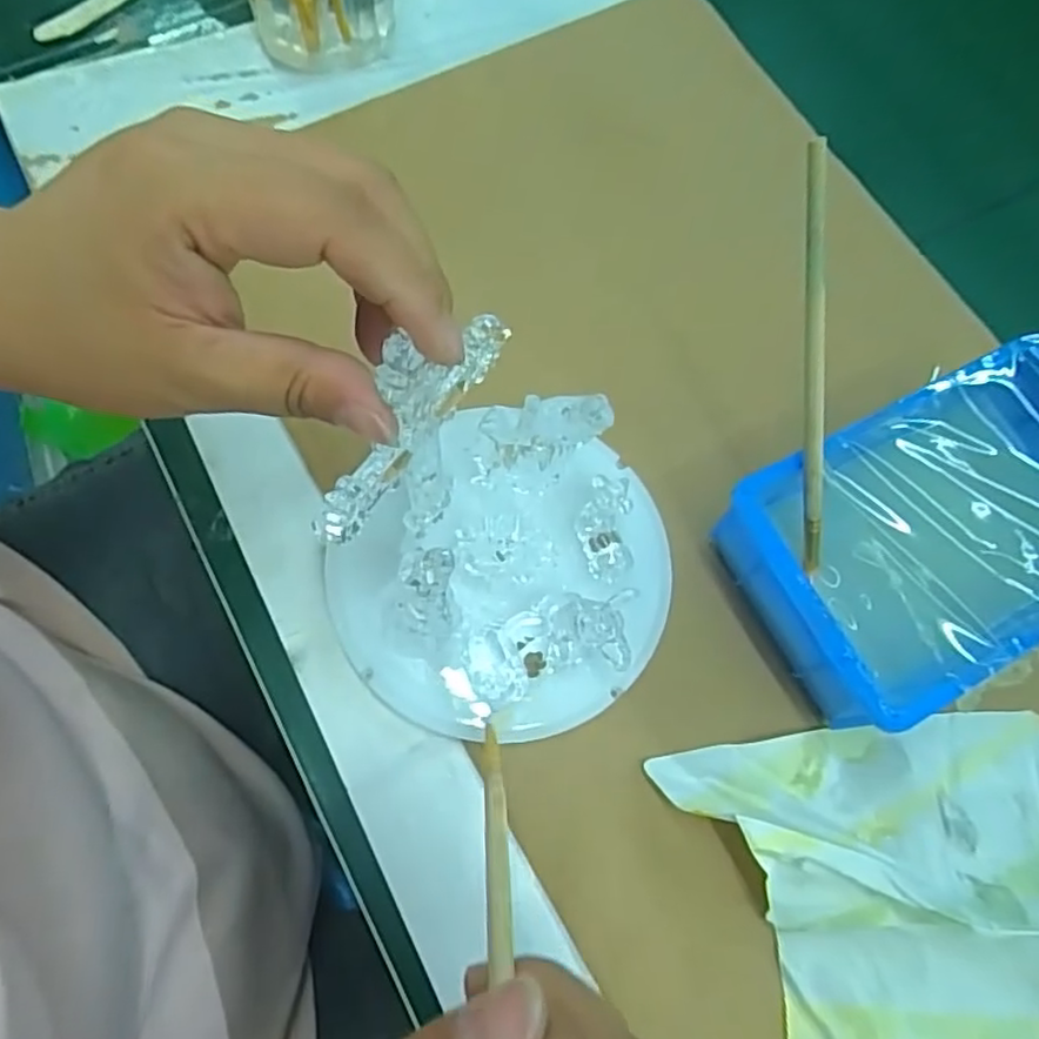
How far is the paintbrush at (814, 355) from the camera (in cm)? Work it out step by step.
Opposite edges: (817, 135), (811, 575)
Real span across the view ≈ 14.3 cm
Span in pixels = sqrt((817 - 811)^2 + (575 - 135)^2) = 440 px
Focal length ≈ 780 px
Distance = focal length * real span / span in pixels = 780 * 14.3 / 440 = 25.4 cm
